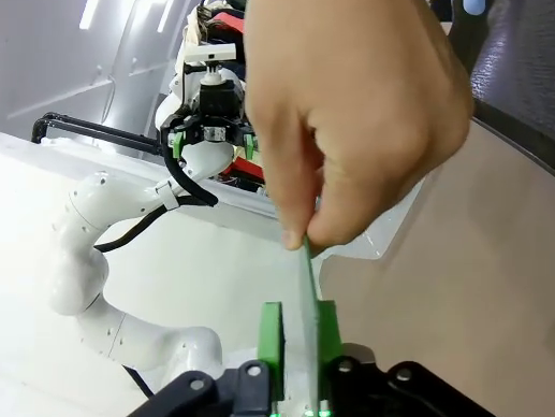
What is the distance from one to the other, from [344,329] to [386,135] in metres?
0.587

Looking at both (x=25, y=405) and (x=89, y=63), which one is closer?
(x=25, y=405)

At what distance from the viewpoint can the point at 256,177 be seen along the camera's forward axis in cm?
205.2

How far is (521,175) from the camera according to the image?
34.6 centimetres

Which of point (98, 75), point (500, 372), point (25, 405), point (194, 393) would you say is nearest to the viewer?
point (194, 393)

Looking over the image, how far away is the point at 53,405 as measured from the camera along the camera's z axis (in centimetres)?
233.2

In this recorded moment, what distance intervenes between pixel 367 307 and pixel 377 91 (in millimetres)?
527

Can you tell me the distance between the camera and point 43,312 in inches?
79.31

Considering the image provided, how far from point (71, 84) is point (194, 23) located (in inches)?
71.79

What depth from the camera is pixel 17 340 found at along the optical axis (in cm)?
211.5

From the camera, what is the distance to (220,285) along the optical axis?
1938 millimetres

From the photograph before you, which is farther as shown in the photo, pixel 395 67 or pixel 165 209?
pixel 165 209

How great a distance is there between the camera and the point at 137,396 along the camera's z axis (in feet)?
7.543

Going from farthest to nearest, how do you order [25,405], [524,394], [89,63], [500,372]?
[89,63] → [25,405] → [500,372] → [524,394]

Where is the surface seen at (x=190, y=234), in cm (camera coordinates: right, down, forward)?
(-41.9, 12.5, 183.6)

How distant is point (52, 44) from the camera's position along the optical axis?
7.375 ft

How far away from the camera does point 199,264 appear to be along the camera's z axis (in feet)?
6.208

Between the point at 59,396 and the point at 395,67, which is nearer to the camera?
the point at 395,67

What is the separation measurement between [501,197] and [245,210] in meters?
1.715

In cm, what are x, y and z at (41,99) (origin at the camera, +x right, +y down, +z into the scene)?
(-173.2, -80.0, 240.0)

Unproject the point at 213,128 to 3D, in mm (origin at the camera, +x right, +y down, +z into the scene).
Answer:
(-92, -113, 537)

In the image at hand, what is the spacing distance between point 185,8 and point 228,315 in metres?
5.091

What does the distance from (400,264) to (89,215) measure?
55.3 cm
